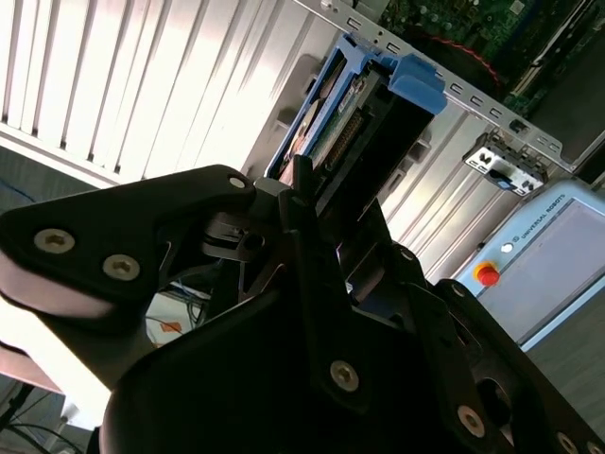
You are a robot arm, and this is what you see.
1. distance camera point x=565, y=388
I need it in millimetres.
1994 millimetres
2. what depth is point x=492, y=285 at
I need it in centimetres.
56.3 centimetres
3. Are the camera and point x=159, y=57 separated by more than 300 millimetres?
yes
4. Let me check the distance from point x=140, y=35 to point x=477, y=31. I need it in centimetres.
40.7 centimetres
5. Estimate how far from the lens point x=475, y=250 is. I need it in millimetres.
605 millimetres
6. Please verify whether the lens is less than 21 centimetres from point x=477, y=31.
no
